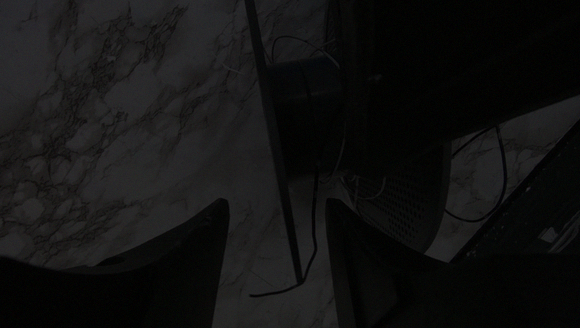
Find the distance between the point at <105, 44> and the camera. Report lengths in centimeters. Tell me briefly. Somewhere near 29.9 cm.
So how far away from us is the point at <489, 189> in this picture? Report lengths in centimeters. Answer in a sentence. The depth is 30.7 cm.
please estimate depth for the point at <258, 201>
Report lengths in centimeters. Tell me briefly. Estimated at 30.4 cm.
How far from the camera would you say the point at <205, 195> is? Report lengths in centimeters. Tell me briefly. Depth: 30.3 cm.
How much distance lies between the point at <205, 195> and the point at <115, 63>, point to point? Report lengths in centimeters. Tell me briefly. Around 16.0 cm.
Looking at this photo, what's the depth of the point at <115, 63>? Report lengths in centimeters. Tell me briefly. 29.9 cm, roughly.
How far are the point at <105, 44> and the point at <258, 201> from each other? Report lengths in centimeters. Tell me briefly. Approximately 21.9 cm.
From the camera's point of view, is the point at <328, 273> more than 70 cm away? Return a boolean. false
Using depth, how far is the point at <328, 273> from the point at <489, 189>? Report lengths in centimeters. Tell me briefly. roughly 19.0 cm
